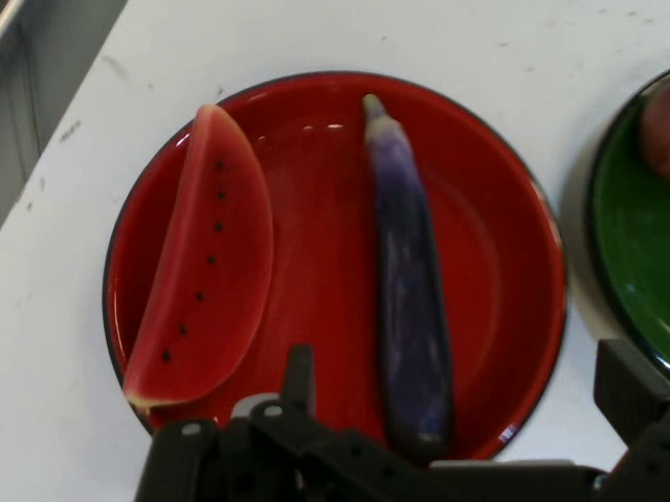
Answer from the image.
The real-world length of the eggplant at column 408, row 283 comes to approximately 184 mm.
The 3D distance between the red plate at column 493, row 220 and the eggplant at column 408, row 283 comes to 70 mm.
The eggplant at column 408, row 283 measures 33 mm across.
